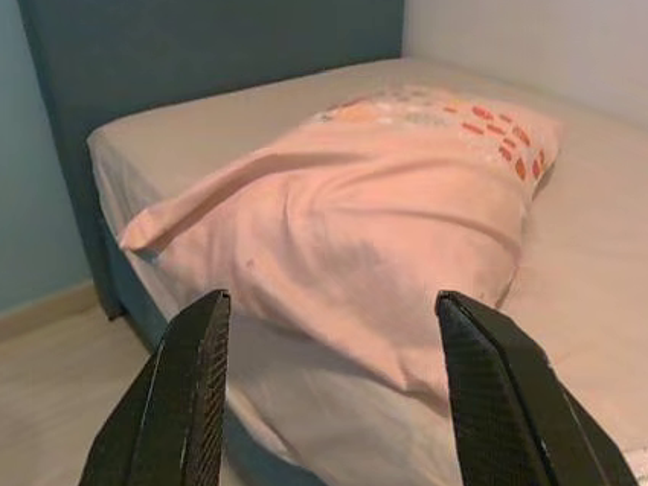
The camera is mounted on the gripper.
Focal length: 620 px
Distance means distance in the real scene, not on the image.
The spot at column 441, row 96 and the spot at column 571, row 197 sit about 23 centimetres from each other.
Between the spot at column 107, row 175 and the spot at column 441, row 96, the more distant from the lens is the spot at column 107, row 175.
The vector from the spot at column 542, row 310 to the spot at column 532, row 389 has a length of 63 centimetres.
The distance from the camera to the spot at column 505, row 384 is 8 centimetres.
